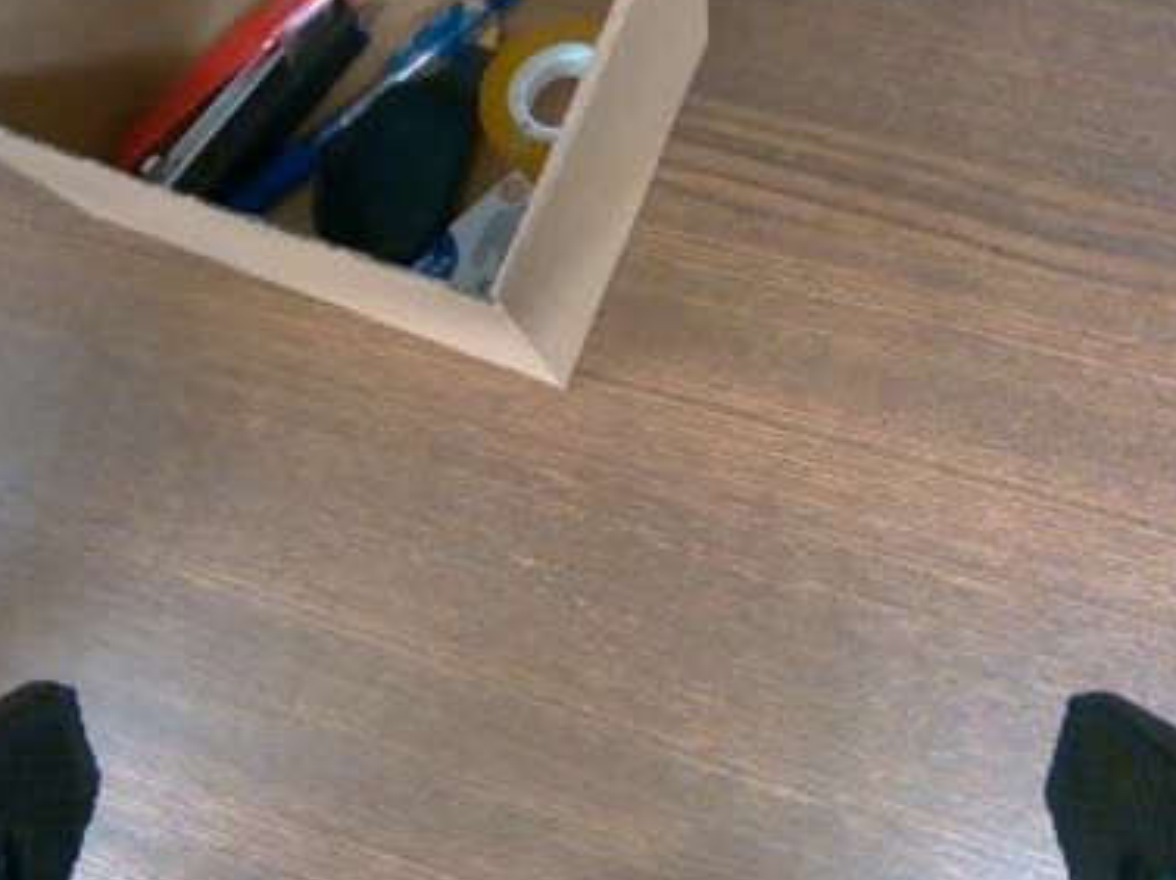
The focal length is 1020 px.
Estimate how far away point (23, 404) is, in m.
0.363
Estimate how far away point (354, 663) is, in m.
0.327
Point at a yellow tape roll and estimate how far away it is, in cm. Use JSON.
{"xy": [544, 57], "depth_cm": 34.0}
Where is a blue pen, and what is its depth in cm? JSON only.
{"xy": [447, 35], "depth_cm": 35.5}
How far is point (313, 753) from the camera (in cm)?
32.3
